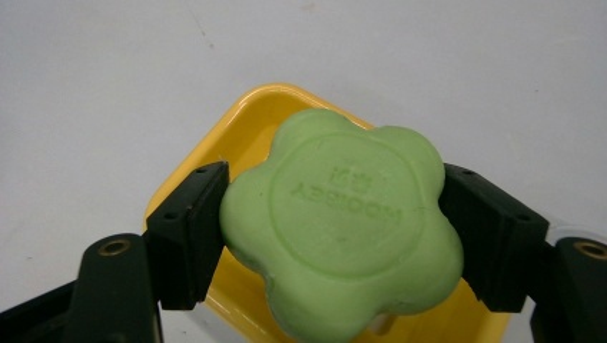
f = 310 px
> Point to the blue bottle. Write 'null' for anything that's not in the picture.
null
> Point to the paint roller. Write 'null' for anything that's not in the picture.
null
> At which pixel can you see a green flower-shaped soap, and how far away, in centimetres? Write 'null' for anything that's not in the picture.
(x=344, y=220), 6.9 cm
